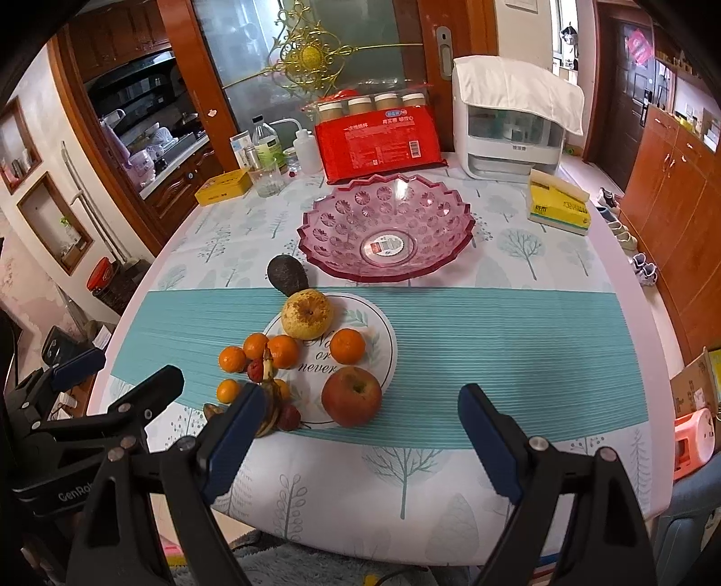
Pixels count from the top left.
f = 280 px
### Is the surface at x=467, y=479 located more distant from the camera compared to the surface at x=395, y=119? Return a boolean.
False

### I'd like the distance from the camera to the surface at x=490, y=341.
About 33.8 cm.

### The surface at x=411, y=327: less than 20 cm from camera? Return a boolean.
False

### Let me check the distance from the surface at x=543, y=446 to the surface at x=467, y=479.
Roughly 23.4 cm.

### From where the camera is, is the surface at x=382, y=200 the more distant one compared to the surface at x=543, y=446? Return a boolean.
True

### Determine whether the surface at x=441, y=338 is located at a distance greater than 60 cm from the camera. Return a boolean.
False

